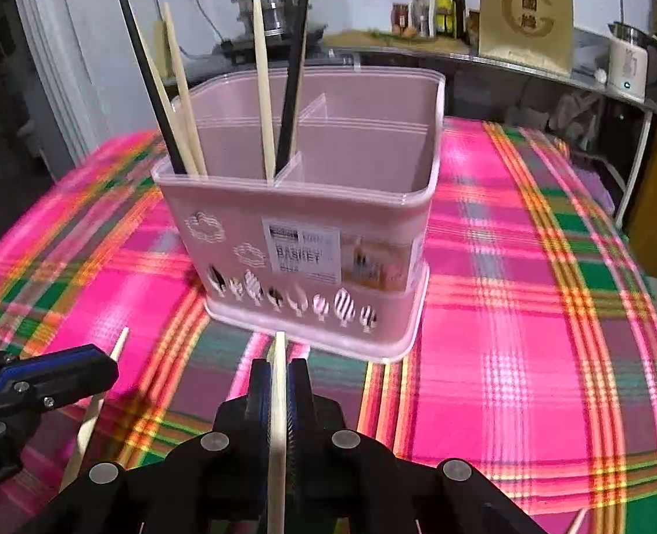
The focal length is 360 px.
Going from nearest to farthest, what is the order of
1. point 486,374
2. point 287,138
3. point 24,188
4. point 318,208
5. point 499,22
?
point 318,208, point 287,138, point 486,374, point 499,22, point 24,188

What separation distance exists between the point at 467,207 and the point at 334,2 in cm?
133.9

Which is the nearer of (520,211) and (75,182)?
(520,211)

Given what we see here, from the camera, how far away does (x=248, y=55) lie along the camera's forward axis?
3.393 ft

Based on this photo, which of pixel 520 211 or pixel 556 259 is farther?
pixel 520 211

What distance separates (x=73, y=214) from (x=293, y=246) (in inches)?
14.79

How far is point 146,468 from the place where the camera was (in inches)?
2.53

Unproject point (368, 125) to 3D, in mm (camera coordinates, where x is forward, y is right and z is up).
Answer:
(166, 21, 69)

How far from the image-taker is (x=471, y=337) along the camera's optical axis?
0.21 meters

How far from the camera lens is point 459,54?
32.86 inches

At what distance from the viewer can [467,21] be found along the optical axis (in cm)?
105.5

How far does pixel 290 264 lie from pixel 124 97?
1.20 metres

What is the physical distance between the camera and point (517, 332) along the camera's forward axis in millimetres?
211

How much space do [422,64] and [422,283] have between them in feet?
4.11

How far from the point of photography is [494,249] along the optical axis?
27.1 cm

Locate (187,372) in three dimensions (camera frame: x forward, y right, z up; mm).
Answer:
(206, -87, -66)

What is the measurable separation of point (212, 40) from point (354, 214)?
1641 mm

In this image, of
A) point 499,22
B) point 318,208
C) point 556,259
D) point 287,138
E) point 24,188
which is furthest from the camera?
point 24,188

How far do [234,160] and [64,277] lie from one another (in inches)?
9.15

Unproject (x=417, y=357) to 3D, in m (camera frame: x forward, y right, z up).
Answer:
(0.206, 0.055, -0.053)

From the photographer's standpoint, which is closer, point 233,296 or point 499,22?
point 233,296

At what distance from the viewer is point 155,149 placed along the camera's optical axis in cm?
49.4

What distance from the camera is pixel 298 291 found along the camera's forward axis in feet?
0.64
